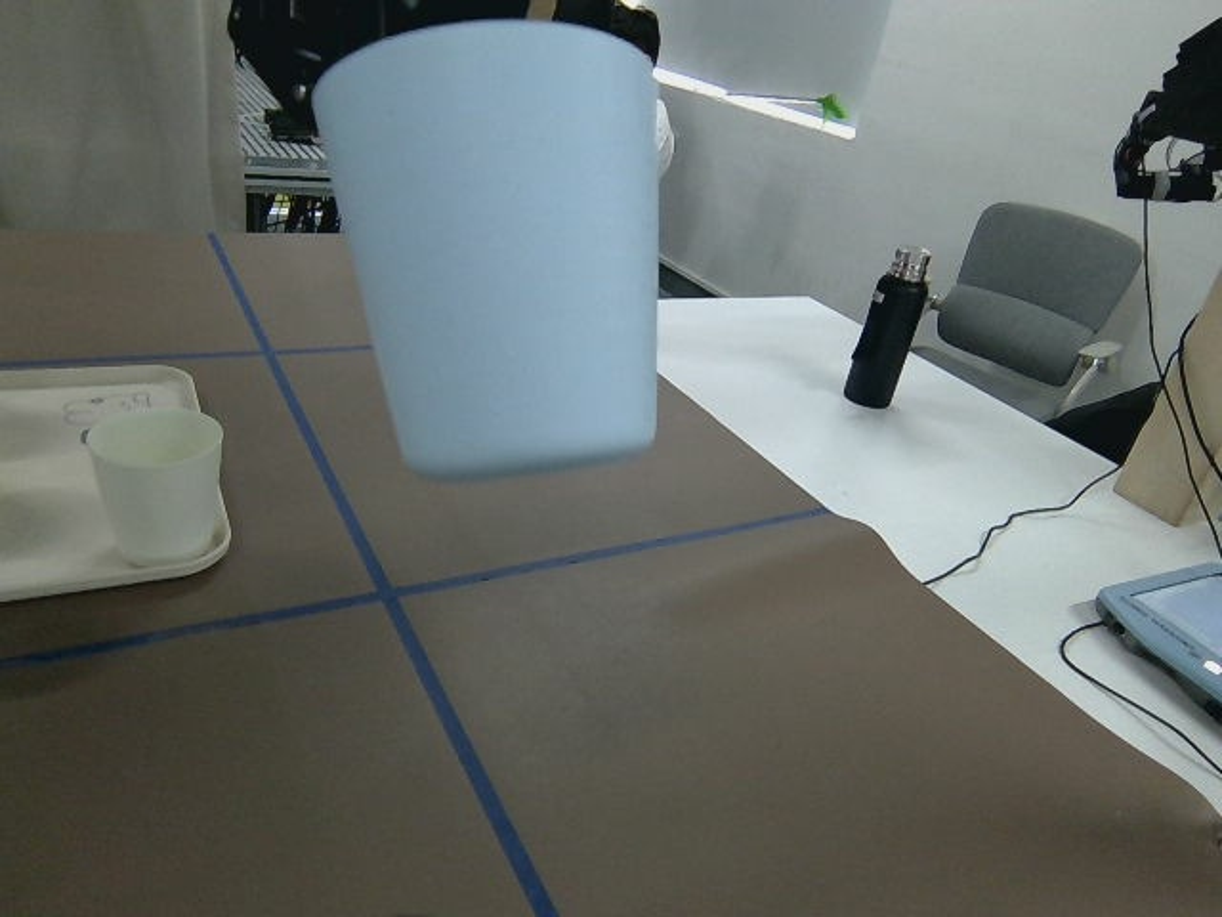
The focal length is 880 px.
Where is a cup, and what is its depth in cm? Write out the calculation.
Pixel: (155, 457)
Opposite edges: (154, 409), (154, 564)
Span in the image = 564 - 409 = 155 px
Real span ≈ 10.0 cm
Distance = focal length * real span / span in the image = 880 * 10.0 / 155 = 56.8 cm
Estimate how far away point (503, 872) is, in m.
0.421
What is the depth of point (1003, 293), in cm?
250.1
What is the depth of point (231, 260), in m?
1.092
